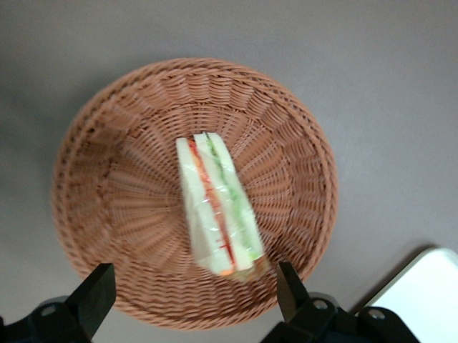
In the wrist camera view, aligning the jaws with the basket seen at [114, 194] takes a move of 4.7 in to the left and 0.2 in up.
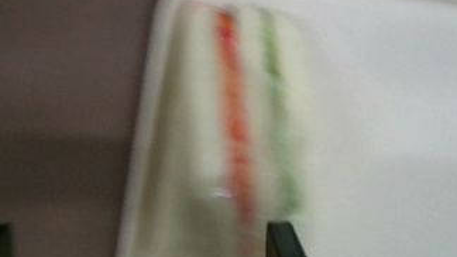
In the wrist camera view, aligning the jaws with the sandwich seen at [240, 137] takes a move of 1.0 in to the right and 0.4 in up.
